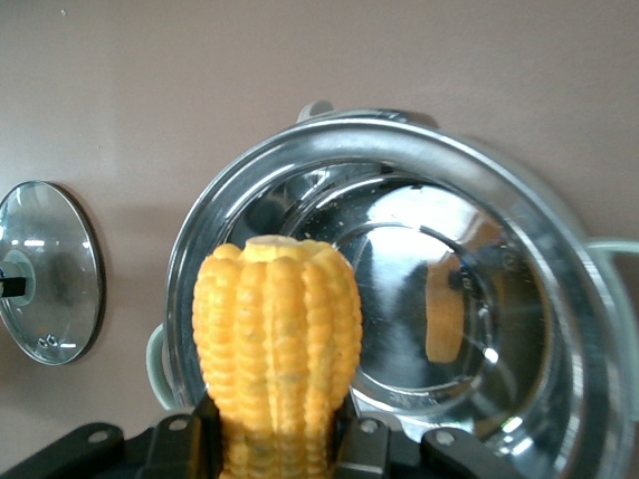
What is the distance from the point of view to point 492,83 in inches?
11.44

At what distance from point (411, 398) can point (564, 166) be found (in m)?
0.184

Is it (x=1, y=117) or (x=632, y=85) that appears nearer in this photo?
(x=632, y=85)

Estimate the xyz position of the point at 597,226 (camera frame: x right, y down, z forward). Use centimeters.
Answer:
(17.3, -0.8, 27.0)

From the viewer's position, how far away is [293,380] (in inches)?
4.44

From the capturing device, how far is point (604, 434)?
163 mm

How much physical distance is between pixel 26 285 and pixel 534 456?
1.928ft

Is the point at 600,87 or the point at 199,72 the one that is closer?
the point at 600,87

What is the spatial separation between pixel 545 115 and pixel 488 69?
49 mm

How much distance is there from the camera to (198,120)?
41.3 cm

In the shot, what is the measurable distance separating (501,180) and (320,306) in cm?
10.2

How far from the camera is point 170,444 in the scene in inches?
4.25

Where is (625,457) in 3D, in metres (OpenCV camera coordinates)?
(0.114, 0.081, 0.162)

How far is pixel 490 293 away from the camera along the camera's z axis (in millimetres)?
265

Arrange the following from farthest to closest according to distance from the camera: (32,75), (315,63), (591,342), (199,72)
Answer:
1. (32,75)
2. (199,72)
3. (315,63)
4. (591,342)

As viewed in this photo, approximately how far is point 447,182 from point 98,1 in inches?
18.65

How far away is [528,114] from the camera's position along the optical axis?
11.10 inches

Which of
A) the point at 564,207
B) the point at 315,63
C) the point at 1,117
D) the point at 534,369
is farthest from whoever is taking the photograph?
the point at 1,117

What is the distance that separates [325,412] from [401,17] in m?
0.294

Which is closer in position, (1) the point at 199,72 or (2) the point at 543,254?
(2) the point at 543,254

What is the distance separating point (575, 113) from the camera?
0.884 feet

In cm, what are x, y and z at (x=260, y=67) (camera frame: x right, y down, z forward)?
(-5.1, -15.1, 37.5)

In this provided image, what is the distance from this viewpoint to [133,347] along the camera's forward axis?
483 millimetres
